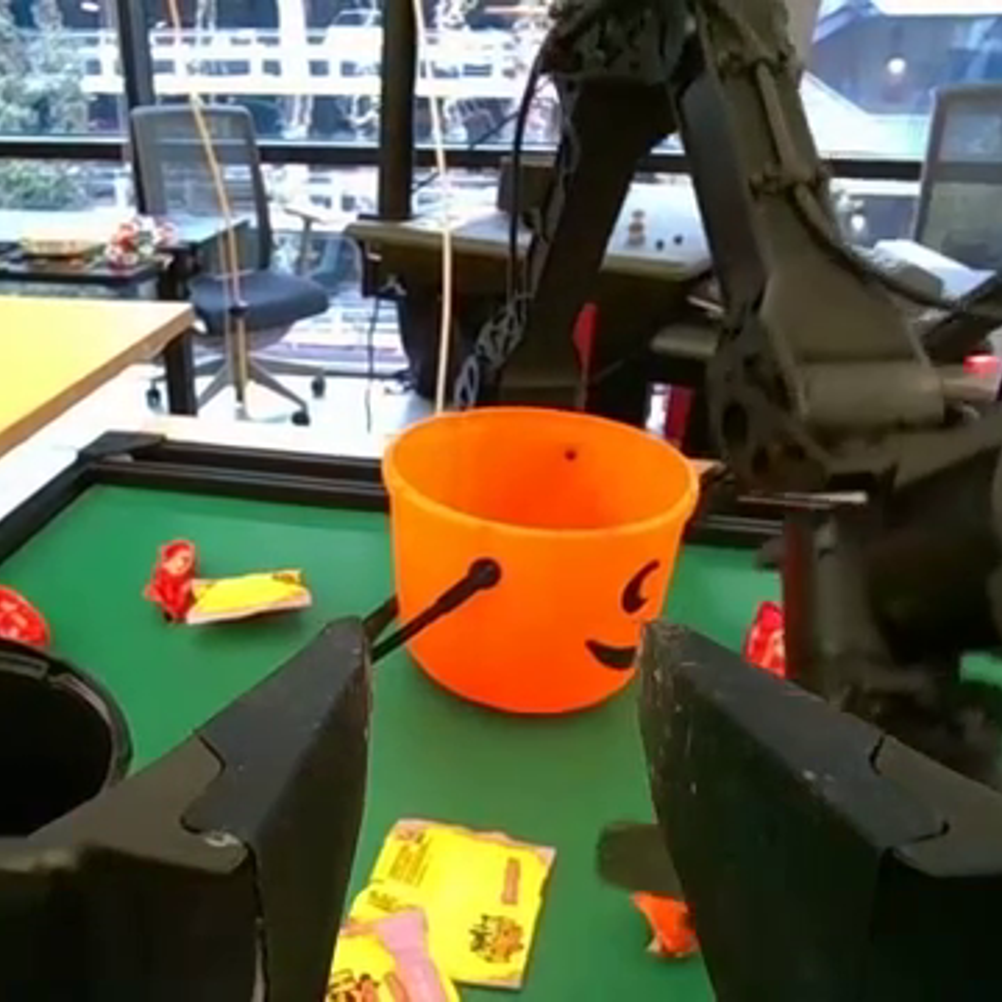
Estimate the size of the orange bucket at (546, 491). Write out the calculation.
Actual size: about 15.2 cm
Opposite edges: (393, 559), (677, 559)
Apparent size = 677 - 393 = 284 px
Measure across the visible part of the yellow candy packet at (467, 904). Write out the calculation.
Actual size: about 7.5 cm
Opposite edges: (370, 880), (535, 921)
Apparent size = sqrt((535 - 370)^2 + (921 - 880)^2) = 170 px
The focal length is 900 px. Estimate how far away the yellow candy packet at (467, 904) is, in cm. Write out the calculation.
Depth = focal length * actual size / apparent size = 900 * 7.5 / 170 = 39.7 cm
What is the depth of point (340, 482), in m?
0.771
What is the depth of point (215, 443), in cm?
84.1
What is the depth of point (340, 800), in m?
0.087
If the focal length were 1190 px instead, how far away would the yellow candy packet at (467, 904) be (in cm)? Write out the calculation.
Depth = focal length * actual size / apparent size = 1190 * 7.5 / 170 = 52.5 cm
